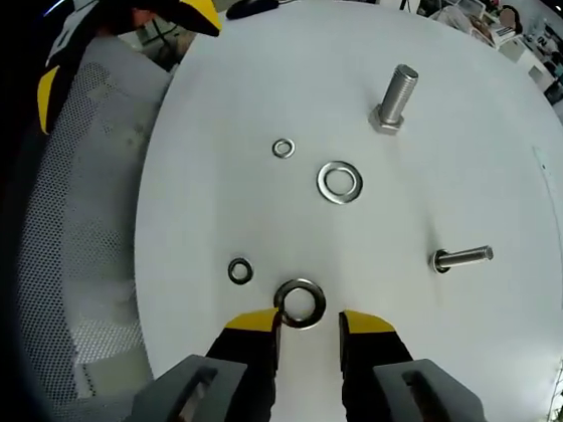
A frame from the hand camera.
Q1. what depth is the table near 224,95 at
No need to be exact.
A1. 20 centimeters

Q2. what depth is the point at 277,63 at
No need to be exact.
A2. 21 centimeters

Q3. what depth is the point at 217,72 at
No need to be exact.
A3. 22 centimeters

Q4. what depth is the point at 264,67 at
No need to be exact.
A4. 21 centimeters

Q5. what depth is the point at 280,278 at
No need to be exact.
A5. 14 centimeters

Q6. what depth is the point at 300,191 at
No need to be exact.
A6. 16 centimeters

